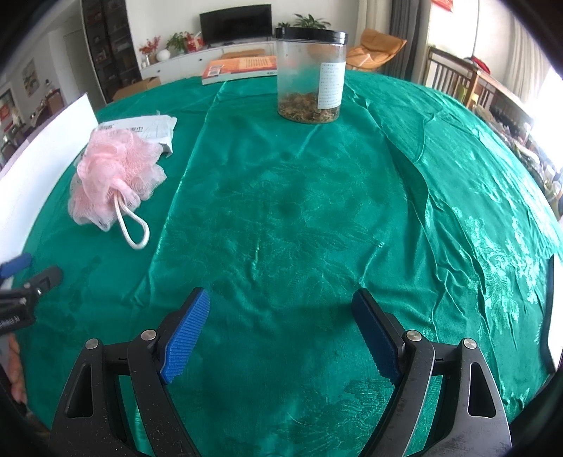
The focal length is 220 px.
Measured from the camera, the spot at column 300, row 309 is 11.8 cm away.
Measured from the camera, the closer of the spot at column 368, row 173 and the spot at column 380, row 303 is the spot at column 380, row 303.
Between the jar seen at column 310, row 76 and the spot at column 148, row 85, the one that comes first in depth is the jar seen at column 310, row 76.
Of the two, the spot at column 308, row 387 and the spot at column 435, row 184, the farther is the spot at column 435, row 184.
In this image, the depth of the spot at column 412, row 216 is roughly 15.2 cm.
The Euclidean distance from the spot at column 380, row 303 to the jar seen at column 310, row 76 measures 22.8 cm.
